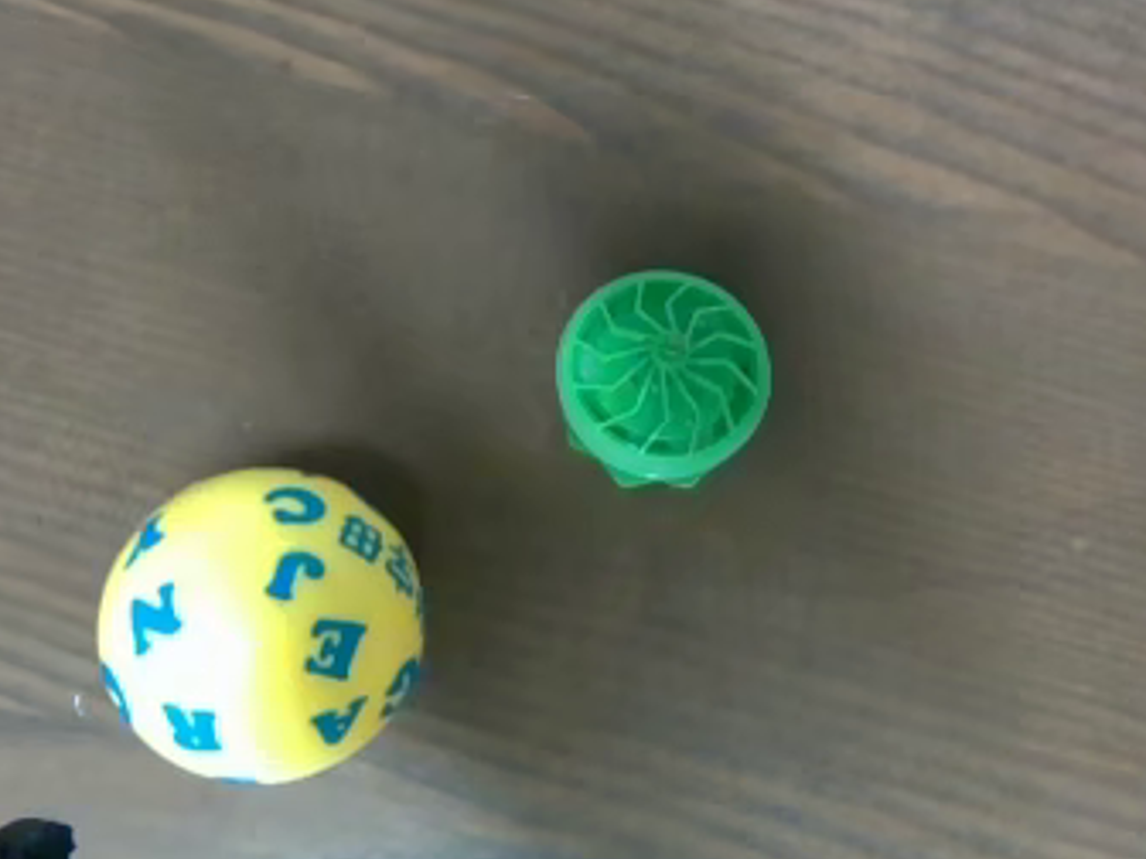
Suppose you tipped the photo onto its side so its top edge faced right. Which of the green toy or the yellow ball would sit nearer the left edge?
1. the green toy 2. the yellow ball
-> 2. the yellow ball
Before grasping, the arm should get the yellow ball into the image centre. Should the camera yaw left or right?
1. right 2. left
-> 2. left
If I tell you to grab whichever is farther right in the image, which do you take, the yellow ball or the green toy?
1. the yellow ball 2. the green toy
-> 2. the green toy
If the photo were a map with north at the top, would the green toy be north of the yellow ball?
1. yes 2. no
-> 1. yes
